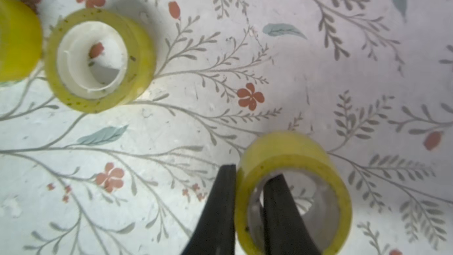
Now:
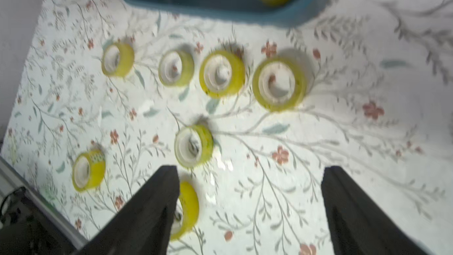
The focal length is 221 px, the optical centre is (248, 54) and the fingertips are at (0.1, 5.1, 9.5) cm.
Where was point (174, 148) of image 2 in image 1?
out of view
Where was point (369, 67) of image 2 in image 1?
[250, 33]
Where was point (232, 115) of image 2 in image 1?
[18, 117]
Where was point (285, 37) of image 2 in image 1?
out of view
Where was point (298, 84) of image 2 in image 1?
[133, 60]
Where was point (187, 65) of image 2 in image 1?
out of view
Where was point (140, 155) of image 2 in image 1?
out of view
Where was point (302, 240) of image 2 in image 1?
out of view
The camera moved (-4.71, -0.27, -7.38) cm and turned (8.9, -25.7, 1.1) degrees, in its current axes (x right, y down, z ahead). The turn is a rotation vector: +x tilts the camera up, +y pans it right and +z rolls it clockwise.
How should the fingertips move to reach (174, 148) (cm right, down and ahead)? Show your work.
Match in image 1: out of view, so can't triangulate
Depth by eye ≈ 24.2 cm
Right of the camera ≈ -8.1 cm
Down from the camera ≈ 9.6 cm
Offset = (right, down, depth) - fingertips = (-8.1, 9.6, 24.2) - (0.1, 5.1, 9.5) = (-8.2, 4.5, 14.7) cm
Would closing now pinch that exact spot? no
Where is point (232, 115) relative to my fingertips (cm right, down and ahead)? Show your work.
Match in image 1: (18, 117)
Lens distortion: small
With the camera's turn undone = (18, 117) rotated by (-8.9, 25.7, -1.1) degrees = (161, 136)
Disparity in x = 161 - 232 = -71 px
Pixels from centre = 161 - 248 = -87 px
Depth = (focal length · move right - pixels from centre · move ahead) / disparity = (221 · (-4.71) - (-87) · (-7.38)) / (-71) = (-1040.91 - 642.06) / (-71) = -1682.97 / (-71) = 23.7 cm
Right of the camera ≈ -1.7 cm
Down from the camera ≈ 6.1 cm
Offset = (right, down, depth) - fingertips = (-1.7, 6.1, 23.7) - (0.1, 5.1, 9.5) = (-1.8, 1.0, 14.2) cm
Would closing now pinch that exact spot? no
